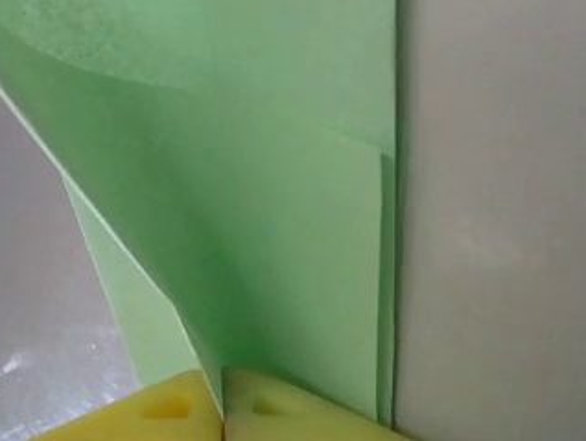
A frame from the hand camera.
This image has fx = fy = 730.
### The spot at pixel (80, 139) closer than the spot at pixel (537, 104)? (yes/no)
No

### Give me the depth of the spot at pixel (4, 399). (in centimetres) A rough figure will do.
19

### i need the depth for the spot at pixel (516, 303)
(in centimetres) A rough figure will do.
7

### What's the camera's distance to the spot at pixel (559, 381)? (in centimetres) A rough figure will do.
7

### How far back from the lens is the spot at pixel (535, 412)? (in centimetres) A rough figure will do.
7

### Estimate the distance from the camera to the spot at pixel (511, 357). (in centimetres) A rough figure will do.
7

